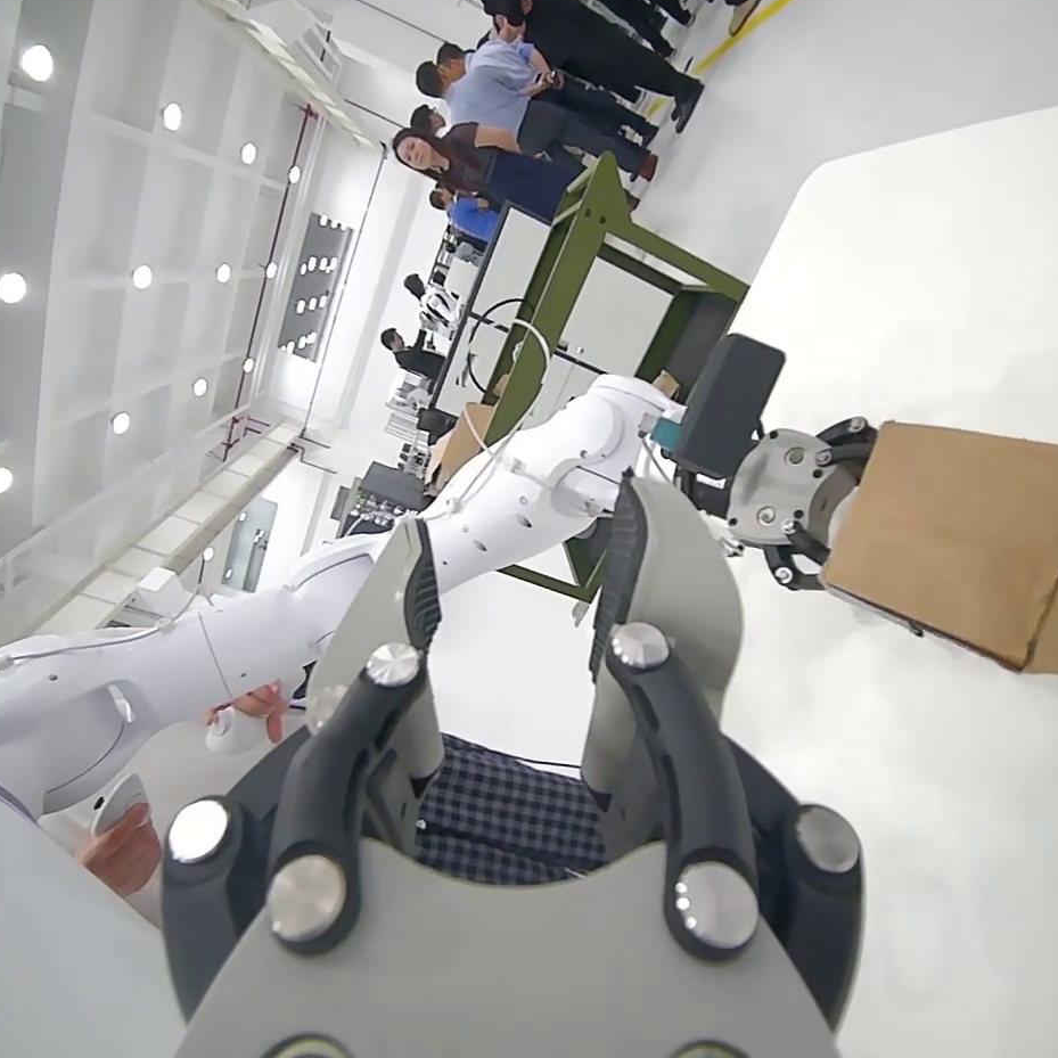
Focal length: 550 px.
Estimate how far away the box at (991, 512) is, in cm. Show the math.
Physical size ≈ 8.2 cm
Endpoints: (942, 635), (1021, 440)
Size in the image = sqrt((1021 - 942)^2 + (635 - 440)^2) = 210 px
Depth = focal length * physical size / size in the image = 550 * 8.2 / 210 = 21.5 cm
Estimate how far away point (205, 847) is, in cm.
6.0
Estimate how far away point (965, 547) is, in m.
0.20
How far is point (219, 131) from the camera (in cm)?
456.6
